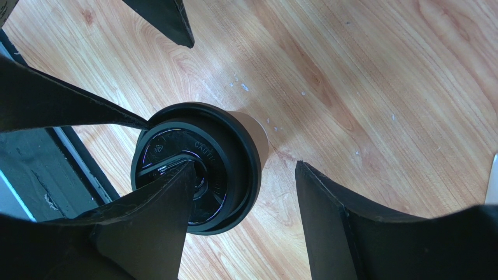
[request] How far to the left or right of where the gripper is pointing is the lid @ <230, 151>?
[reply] left 0.8 cm
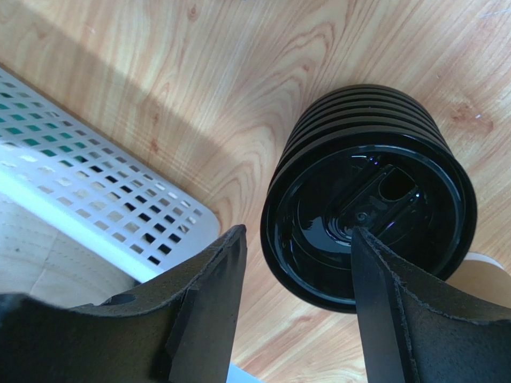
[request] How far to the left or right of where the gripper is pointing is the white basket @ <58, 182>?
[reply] left 12.0 cm
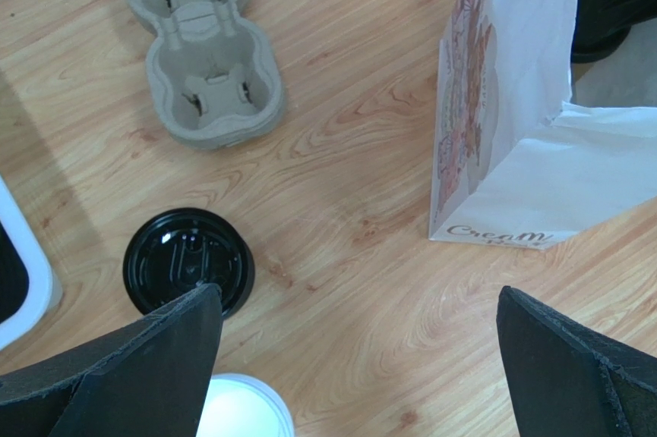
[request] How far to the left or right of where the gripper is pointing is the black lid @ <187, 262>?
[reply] left 12.8 cm
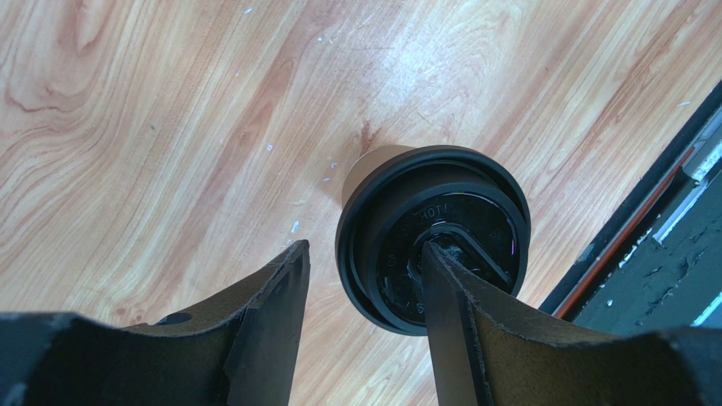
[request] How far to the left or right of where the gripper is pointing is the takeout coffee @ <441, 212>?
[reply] right 2.9 cm
